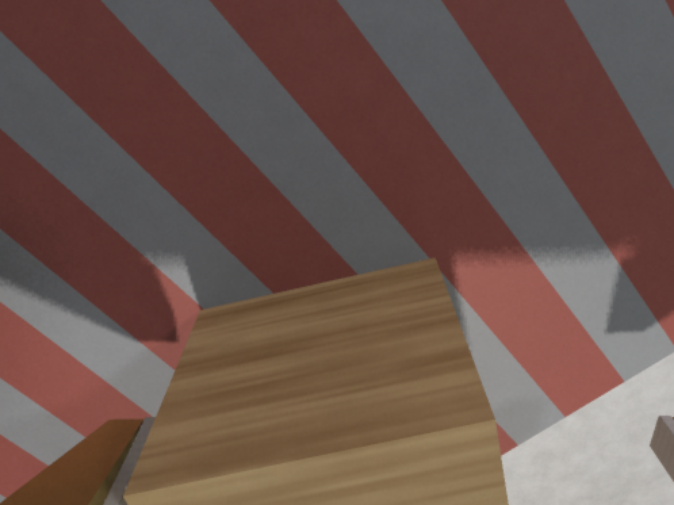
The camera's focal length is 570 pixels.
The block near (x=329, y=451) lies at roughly 6.2 cm from the camera.
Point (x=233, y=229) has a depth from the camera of 9.6 cm.
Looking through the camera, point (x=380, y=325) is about 8.3 cm away.
